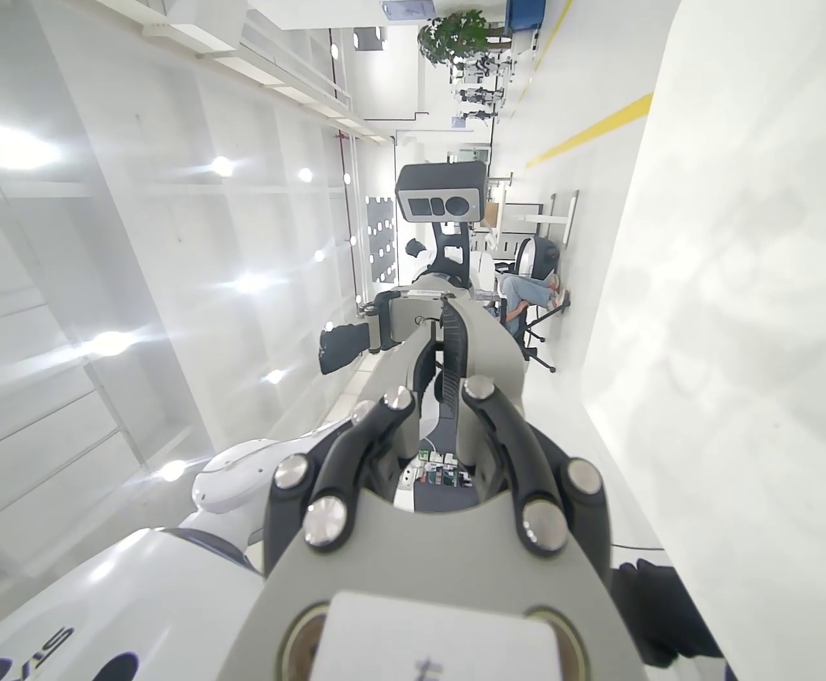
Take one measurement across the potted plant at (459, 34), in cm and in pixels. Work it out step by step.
Actual span ≈ 106.1 cm
Edges: (419, 48), (487, 25)
Span in the image = √((487 - 419)² + (48 - 25)²) = 72 px
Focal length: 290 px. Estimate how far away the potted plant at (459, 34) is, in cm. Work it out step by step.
Distance = focal length · actual span / span in the image = 290 · 106.1 / 72 = 427.3 cm
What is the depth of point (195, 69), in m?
3.950
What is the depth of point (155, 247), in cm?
362.0
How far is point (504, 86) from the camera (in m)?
5.544
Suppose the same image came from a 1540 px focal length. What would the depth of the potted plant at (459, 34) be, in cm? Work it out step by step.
Distance = focal length · actual span / span in the image = 1540 · 106.1 / 72 = 2269.4 cm
